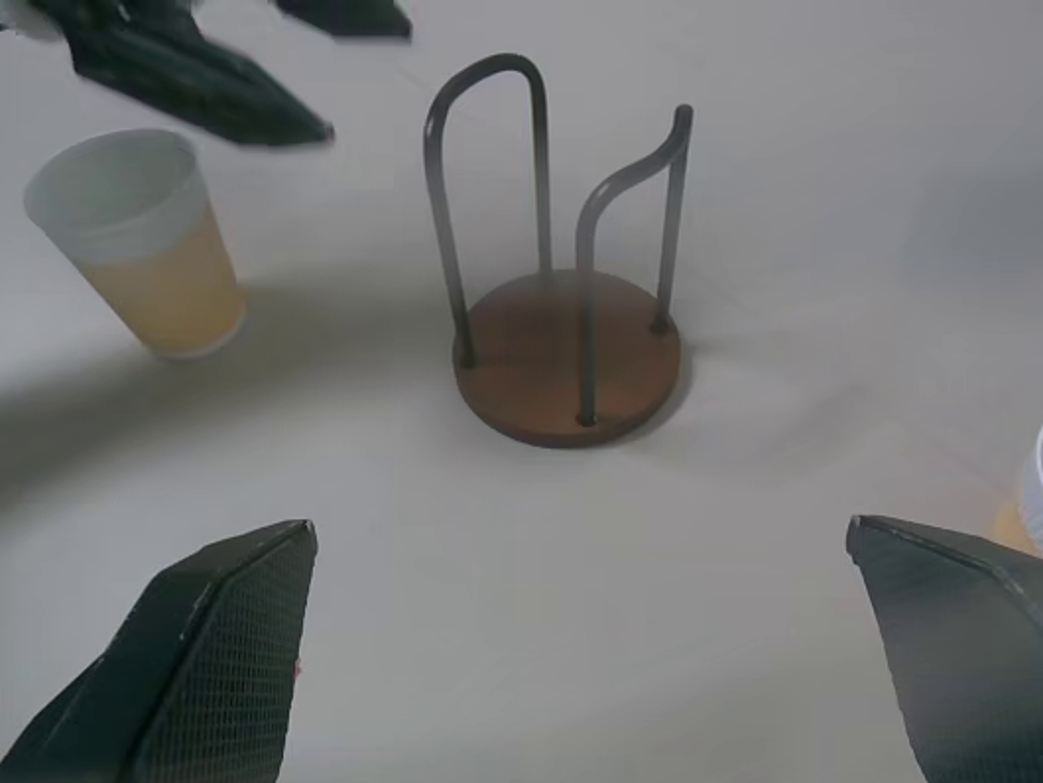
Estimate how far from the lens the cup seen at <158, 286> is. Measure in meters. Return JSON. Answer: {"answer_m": 0.353}
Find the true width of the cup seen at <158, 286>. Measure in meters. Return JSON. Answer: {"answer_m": 0.067}
